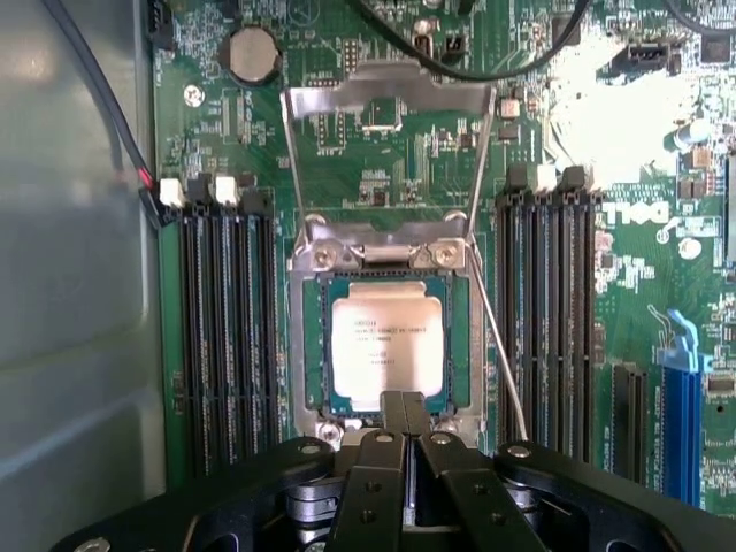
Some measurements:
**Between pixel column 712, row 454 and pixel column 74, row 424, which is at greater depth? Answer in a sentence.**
Pixel column 712, row 454 sits farther back.

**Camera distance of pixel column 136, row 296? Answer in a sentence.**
It's 170 mm away.

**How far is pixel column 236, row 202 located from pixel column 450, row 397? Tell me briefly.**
Somewhere around 111 mm.

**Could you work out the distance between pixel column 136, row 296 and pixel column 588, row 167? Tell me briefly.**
Estimated: 182 mm.

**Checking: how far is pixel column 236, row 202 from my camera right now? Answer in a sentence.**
That's 166 mm.

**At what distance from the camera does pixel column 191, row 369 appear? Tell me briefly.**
Close to 182 mm.

